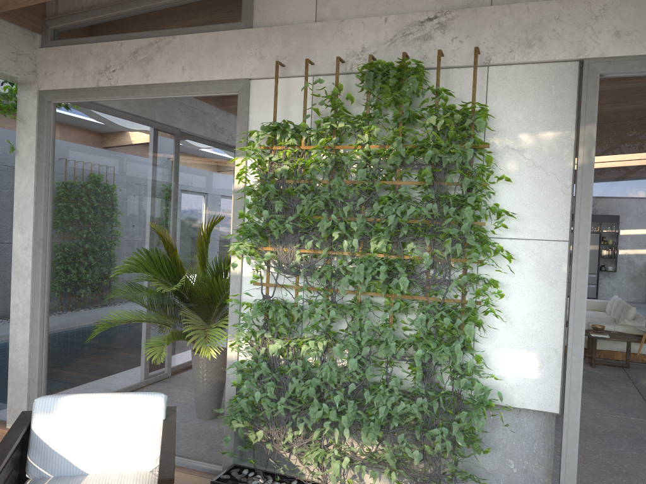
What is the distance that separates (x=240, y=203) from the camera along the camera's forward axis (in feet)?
12.1

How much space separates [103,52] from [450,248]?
113 inches

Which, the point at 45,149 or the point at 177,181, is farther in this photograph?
the point at 45,149

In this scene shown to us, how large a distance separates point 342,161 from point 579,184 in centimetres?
132

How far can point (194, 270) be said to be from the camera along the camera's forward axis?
387 centimetres

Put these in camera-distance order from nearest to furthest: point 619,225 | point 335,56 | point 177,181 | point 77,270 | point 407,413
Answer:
point 619,225
point 407,413
point 335,56
point 177,181
point 77,270

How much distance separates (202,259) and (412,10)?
2.08 metres

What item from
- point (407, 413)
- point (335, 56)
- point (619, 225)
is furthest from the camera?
point (335, 56)

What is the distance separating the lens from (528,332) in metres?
3.09

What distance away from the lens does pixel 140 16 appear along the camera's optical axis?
4022 mm

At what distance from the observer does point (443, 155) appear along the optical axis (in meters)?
3.08

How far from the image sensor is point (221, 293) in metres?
3.80

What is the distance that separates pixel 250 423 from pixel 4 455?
1.42 m

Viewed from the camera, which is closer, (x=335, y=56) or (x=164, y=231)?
(x=335, y=56)

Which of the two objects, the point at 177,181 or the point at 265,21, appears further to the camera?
the point at 177,181

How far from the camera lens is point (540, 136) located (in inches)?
120

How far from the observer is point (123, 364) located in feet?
13.4

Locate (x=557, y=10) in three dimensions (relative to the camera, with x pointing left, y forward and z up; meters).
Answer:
(-1.26, 2.99, 1.24)

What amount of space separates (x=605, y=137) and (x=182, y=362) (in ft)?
9.83

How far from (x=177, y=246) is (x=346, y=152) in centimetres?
138

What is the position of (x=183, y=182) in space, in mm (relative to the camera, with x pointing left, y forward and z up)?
(969, 3899, 415)

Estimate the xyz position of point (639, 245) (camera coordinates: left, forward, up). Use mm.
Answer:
(-1648, 2914, -18)

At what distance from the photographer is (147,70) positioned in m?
3.93
